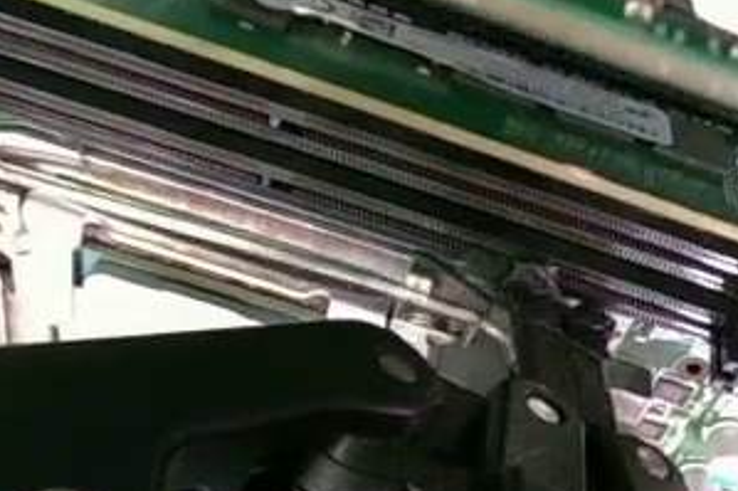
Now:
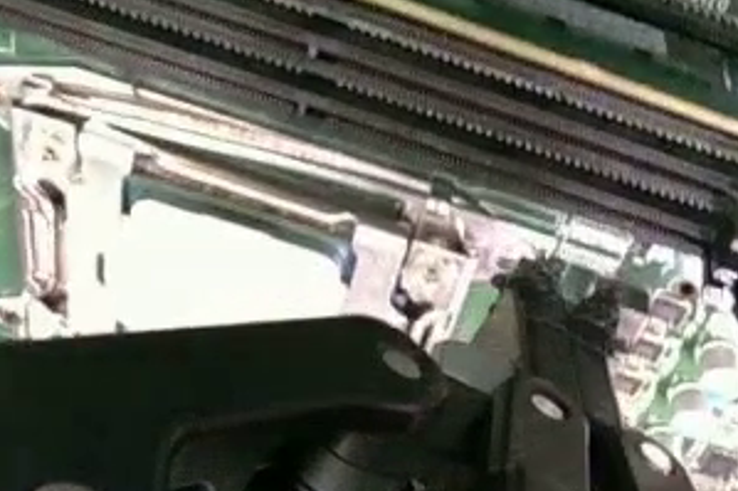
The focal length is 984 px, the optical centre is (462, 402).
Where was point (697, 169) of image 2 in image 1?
[706, 253]
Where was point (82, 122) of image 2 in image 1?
[26, 191]
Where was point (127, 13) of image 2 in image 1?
[70, 76]
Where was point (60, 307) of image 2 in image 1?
hidden
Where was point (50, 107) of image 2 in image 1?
out of view
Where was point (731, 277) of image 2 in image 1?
out of view
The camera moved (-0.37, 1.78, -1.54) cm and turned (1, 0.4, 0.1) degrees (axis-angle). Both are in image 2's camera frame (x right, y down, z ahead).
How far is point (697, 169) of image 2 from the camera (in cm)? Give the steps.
Same point in image 1: (706, 253)
Lens distortion: small
Without the rotation = (706, 253) rotated by (-1, -0.4, -0.1) degrees = (698, 270)
Parallax in y = 270 - 169 = 101 px
Pixels from centre = 270 - 402 = -132 px
Depth = (focal length × move down - pixels from centre × move ahead) / parallax = (984 × 1.78 - (-132) × (-1.54)) / 101 = (1751.52 - 203.28) / 101 = 1548.24 / 101 = 15.3 cm
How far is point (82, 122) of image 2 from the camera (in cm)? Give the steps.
Same point in image 1: (26, 191)
Lens distortion: small
Without the rotation = (26, 191) rotated by (-1, -0.4, -0.1) degrees = (19, 209)
Parallax in y = 209 - 122 = 87 px
Pixels from centre = 209 - 402 = -193 px
Depth = (focal length × move down - pixels from centre × move ahead) / parallax = (984 × 1.78 - (-193) × (-1.54)) / 87 = (1751.52 - 297.22) / 87 = 1454.3 / 87 = 16.7 cm
